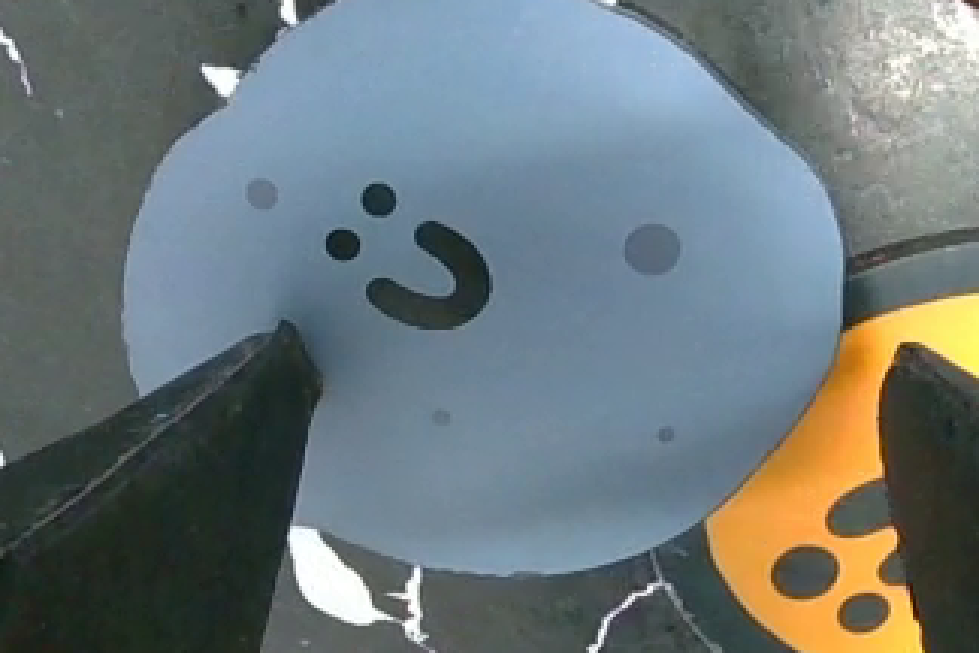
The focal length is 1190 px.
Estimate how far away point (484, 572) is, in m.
0.163
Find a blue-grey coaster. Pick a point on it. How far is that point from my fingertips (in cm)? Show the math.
Where the fingertips would meet: at (585, 367), depth: about 14.9 cm
Blue-grey coaster: at (551, 267), depth: about 14.3 cm
Forward = object depth - fingertip depth = 14.3 - 14.9 = -0.6 cm
Right of the fingertips: about -0.4 cm
Down from the fingertips: about -1.3 cm
Distance = sqrt(forward^2 + right^2 + down^2) = sqrt((-0.6)^2 + (-0.4)^2 + (-1.3)^2) = 1.5 cm
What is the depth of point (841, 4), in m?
0.140
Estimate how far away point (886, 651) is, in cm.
17.8
